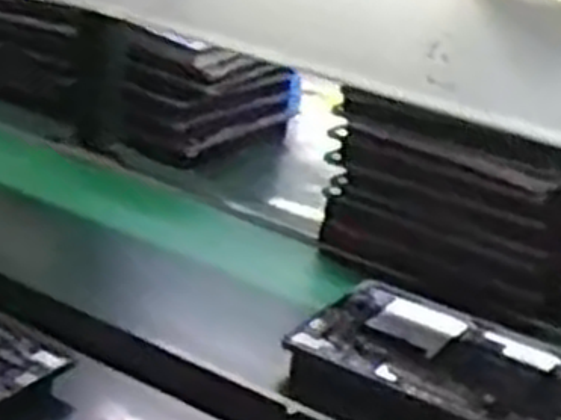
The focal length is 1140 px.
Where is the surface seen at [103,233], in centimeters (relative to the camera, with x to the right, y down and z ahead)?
(-21.8, 2.9, 139.5)

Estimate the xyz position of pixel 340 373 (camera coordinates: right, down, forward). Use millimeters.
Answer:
(53, 143, 996)

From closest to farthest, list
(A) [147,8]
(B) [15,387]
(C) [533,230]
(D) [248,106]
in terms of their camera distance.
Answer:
1. (A) [147,8]
2. (B) [15,387]
3. (C) [533,230]
4. (D) [248,106]

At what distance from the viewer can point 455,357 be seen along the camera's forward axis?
3.388 ft

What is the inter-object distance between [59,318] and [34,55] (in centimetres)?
69.7

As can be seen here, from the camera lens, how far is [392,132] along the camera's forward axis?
119.2cm

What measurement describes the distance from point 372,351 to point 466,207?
0.767 ft

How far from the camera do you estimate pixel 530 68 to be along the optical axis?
37.9 centimetres

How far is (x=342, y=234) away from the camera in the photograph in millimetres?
1240

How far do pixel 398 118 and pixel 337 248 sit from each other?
0.160m

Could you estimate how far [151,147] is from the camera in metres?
1.462

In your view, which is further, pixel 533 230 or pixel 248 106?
pixel 248 106

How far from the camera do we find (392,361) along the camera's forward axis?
39.43 inches

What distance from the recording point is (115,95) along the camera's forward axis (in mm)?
1432

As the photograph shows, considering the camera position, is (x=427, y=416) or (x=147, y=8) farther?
(x=427, y=416)

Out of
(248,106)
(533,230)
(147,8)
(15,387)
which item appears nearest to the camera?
(147,8)

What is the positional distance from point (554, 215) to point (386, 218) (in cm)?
17.6

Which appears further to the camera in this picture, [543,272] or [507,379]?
[543,272]

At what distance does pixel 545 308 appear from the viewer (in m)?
1.143

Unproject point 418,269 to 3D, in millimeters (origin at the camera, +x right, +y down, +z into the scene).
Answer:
(143, 62, 1195)

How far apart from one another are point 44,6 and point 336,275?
26.44 inches

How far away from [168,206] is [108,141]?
11.7 centimetres

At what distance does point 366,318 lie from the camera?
1.090 meters
